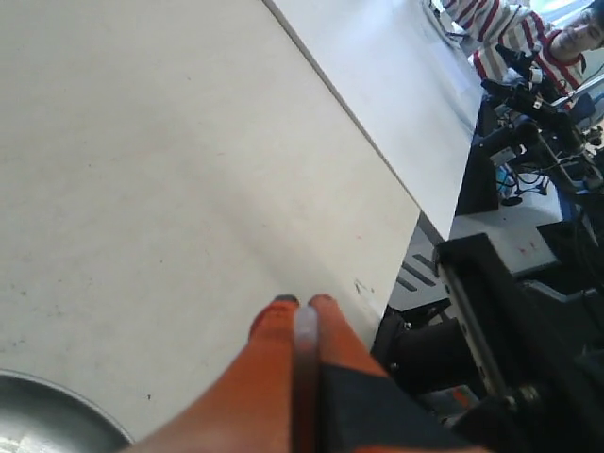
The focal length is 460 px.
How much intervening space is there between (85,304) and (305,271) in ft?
0.821

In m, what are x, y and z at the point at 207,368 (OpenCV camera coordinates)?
(-0.074, 0.130, 0.372)

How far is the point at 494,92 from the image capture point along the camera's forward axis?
1.431 m

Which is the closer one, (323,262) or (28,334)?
(28,334)

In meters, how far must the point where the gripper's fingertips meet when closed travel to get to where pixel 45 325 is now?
0.251

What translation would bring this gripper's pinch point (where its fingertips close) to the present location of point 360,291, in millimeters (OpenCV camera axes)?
(76, 77, 469)

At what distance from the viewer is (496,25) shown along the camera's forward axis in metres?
1.811

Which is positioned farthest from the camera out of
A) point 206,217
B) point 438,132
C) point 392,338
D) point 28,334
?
point 438,132

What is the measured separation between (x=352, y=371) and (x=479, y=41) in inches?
80.85

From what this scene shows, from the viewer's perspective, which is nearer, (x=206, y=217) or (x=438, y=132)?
(x=206, y=217)

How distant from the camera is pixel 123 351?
1.083 feet

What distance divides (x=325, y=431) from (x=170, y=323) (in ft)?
1.045

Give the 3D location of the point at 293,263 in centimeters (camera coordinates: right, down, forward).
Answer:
(-0.8, 6.5, 51.4)

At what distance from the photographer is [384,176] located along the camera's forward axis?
2.659 feet

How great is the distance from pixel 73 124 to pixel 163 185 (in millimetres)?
89

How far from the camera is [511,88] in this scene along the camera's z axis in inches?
54.78

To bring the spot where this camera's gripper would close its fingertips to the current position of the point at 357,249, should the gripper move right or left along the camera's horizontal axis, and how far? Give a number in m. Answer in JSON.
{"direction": "right", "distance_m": 0.076}

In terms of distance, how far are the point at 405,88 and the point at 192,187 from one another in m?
0.822

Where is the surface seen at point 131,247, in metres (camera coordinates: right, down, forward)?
(-0.135, 0.034, 0.374)

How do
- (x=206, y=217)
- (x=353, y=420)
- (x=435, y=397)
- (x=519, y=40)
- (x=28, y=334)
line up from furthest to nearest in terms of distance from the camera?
(x=519, y=40) → (x=435, y=397) → (x=206, y=217) → (x=28, y=334) → (x=353, y=420)

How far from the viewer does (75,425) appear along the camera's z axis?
27.7 centimetres

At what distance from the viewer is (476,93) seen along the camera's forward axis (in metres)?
1.829

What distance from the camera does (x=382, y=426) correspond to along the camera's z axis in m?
0.065

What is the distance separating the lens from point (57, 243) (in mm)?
333

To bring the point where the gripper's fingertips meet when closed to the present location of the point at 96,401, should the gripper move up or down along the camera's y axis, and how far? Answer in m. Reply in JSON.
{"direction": "down", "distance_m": 0.094}

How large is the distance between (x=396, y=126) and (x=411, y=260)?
91.6cm

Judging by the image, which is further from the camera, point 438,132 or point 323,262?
point 438,132
